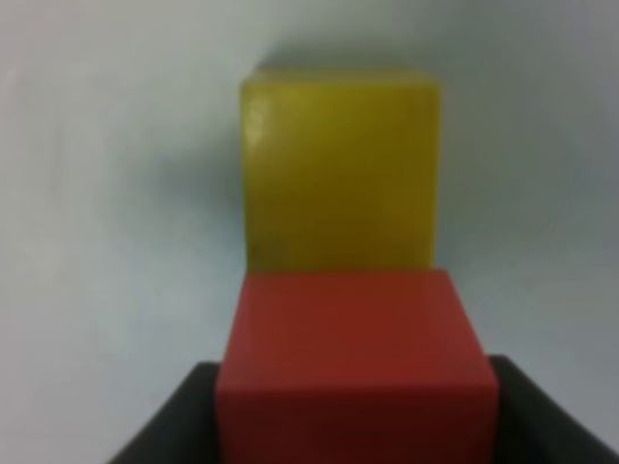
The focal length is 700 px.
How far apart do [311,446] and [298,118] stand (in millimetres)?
63

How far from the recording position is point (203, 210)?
0.607 feet

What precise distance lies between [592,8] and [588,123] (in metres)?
0.028

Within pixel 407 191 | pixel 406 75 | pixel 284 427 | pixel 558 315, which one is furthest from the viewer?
pixel 558 315

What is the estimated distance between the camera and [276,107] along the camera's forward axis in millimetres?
140

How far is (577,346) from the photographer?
194 millimetres

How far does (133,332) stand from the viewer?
0.641 feet

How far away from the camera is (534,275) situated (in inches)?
7.42

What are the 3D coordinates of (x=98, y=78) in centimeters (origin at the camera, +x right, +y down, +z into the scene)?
(-5.3, -3.9, 17.7)

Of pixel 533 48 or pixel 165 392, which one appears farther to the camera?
pixel 165 392

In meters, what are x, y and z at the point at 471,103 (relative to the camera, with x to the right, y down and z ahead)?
(0.041, -0.033, 0.177)

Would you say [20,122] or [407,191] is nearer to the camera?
[407,191]

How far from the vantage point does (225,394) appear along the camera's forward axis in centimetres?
11.5

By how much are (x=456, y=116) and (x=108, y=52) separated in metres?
0.089

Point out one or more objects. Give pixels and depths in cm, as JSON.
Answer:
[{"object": "yellow cube", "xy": [341, 172], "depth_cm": 14.4}]

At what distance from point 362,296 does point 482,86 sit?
6.8cm

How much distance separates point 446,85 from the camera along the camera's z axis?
17.6cm

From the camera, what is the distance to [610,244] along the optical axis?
0.610 feet
